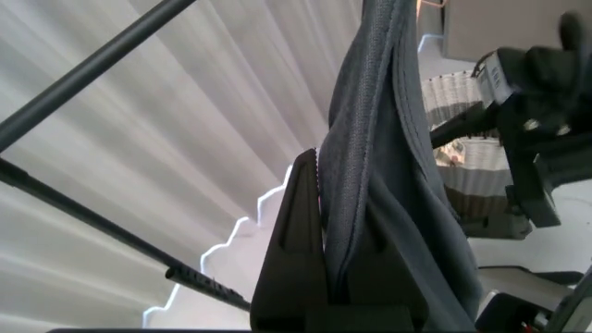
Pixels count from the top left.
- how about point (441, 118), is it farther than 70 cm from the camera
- yes
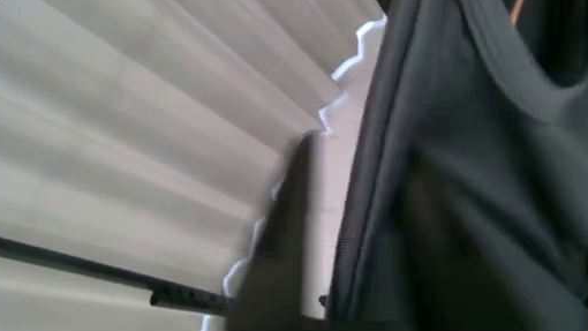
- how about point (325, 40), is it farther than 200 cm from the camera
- no
